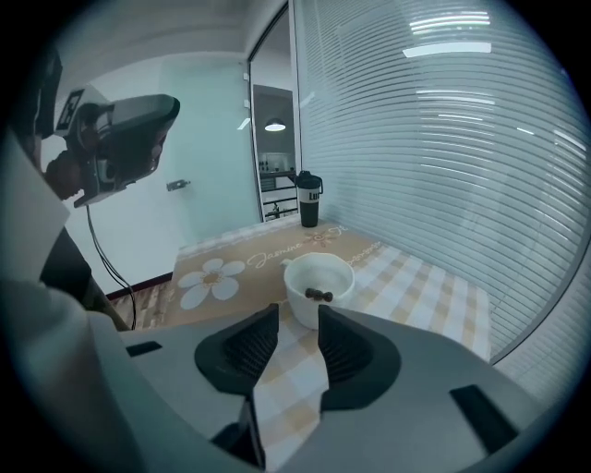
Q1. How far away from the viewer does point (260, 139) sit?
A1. 203.0 centimetres

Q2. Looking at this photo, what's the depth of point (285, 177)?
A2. 211.7 centimetres

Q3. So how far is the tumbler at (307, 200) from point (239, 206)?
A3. 129.7 centimetres

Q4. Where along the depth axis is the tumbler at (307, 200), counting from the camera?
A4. 51.8 centimetres

